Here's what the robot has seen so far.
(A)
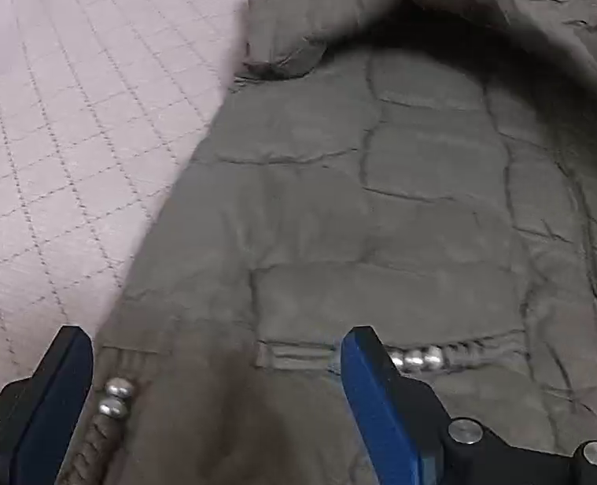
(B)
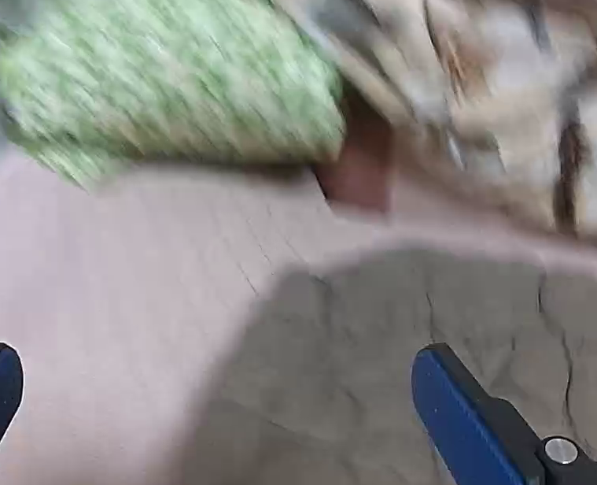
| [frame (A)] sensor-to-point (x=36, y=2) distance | 42.8 centimeters |
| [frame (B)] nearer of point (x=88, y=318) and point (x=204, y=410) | Point (x=204, y=410) |
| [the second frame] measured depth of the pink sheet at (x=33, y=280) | 45.7 centimeters |
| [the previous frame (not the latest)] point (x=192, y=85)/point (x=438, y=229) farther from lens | Point (x=192, y=85) |
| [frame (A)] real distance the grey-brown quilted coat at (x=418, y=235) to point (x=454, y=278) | 3.1 centimeters |
